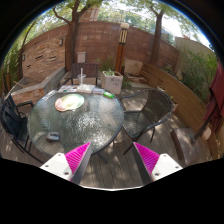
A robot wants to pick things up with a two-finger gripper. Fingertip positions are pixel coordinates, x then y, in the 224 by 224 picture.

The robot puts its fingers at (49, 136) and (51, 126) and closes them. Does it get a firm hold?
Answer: No

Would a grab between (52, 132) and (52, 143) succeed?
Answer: Yes

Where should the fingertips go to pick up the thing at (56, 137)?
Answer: [[46, 143], [53, 131]]

